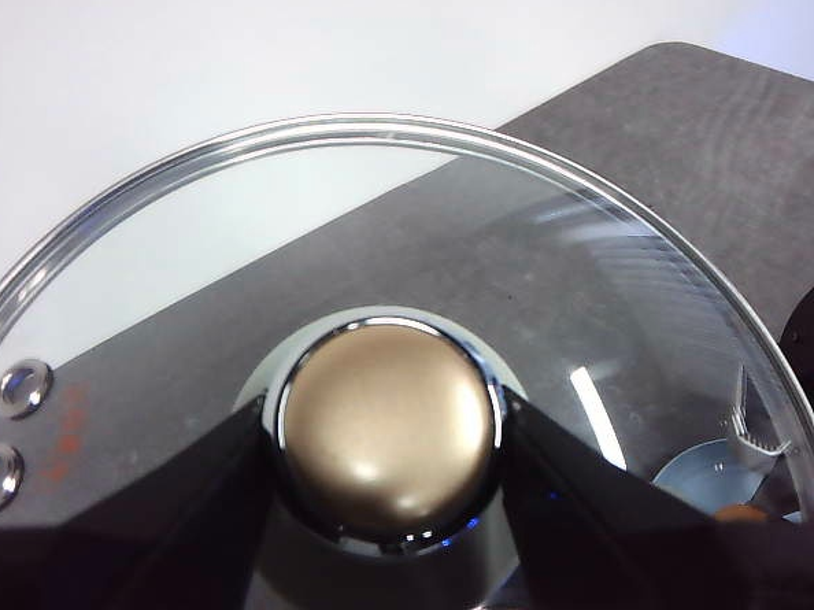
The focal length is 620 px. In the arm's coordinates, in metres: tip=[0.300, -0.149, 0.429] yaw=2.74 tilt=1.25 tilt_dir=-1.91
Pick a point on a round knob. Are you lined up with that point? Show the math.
Round knob: at (389, 421)
Going straight down, the gripper lands at: (385, 407)
Error right in the picture: about 0.005 m
Error up in the picture: about -0.023 m
Picture right, in the arm's axes = (cos(yaw), sin(yaw)) = (cos(2.74), sin(2.74)) = (-0.920, 0.391)
Picture up, in the arm's axes = (-sin(yaw), cos(yaw)) = (-0.391, -0.920)
Move = error right * picture right + error up * picture up = 0.005 * (-0.920, 0.391) + (-0.023) * (-0.391, -0.920) = (0.004, 0.023) m
Target = tip + move = (0.300, -0.149) + (0.004, 0.023) = (0.304, -0.126) m
Distance to move = sqrt(0.004^2 + 0.023^2) = 0.023 m
Lined up (within 0.02 m)? 0.023 >= 0.02, so no
